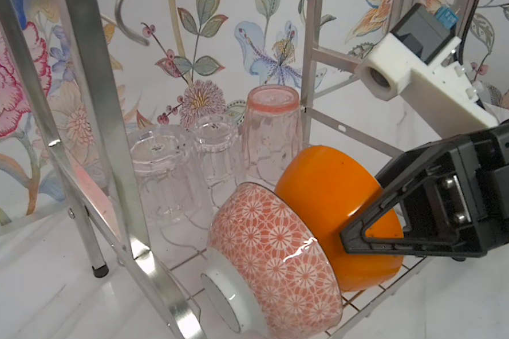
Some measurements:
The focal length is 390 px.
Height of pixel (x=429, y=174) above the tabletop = 0.17 metres.
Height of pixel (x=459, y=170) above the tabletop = 0.17 metres.
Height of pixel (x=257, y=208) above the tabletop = 0.15 metres.
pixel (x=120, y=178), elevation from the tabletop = 0.20 metres.
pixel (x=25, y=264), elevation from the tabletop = 0.00 metres.
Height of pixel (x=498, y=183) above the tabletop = 0.17 metres.
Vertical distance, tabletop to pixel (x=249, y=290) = 0.11 metres.
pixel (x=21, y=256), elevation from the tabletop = 0.00 metres.
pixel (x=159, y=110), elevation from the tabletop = 0.05 metres.
